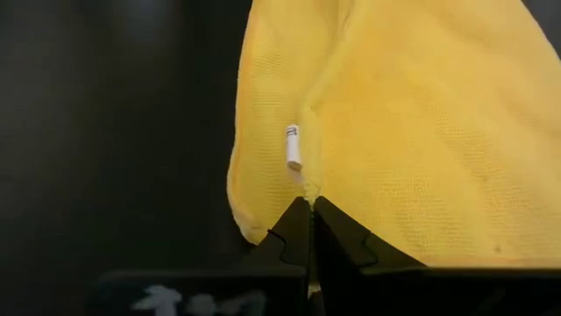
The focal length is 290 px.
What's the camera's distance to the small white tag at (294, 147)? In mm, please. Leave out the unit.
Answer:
128
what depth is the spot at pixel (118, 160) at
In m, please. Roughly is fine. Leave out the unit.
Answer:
0.13
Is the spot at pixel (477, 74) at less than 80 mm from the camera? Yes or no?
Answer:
no
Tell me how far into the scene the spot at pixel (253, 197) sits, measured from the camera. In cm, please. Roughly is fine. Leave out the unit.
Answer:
13
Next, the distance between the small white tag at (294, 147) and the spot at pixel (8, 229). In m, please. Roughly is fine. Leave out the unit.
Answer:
0.12
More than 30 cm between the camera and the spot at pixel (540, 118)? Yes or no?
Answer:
no
